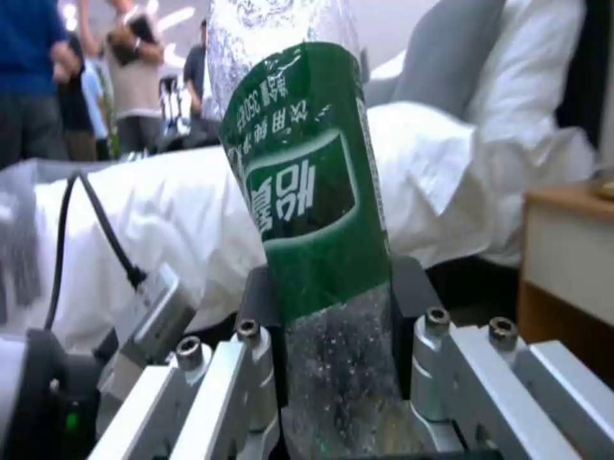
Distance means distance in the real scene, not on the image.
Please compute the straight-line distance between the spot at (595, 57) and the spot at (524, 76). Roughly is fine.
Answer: Roughly 170 millimetres.
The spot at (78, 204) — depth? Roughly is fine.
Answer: Roughly 626 millimetres.
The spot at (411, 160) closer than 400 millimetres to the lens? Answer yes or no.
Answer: No.
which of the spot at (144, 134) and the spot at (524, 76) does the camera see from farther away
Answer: The spot at (144, 134).
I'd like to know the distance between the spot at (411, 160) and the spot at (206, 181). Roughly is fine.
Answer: Roughly 451 millimetres.
